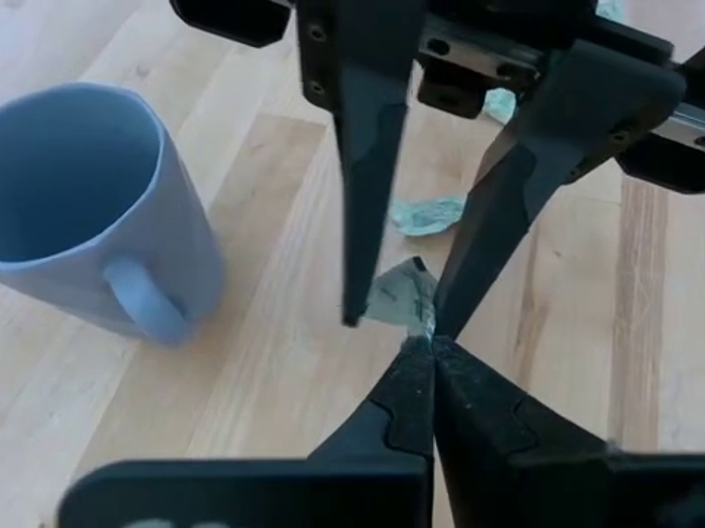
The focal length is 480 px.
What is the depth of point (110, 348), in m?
0.245
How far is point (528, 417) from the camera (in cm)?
6.8
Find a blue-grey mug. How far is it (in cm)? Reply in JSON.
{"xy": [62, 206], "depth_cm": 21.4}
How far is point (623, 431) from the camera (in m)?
0.218
